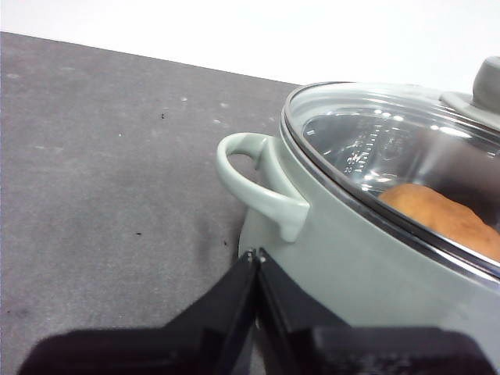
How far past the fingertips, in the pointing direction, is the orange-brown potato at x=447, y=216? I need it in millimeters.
100 mm

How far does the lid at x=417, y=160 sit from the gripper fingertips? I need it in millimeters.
236 mm

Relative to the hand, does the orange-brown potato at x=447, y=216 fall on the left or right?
right

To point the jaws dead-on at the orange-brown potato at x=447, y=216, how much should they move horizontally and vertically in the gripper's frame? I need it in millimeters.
127 mm to the right, 29 mm down

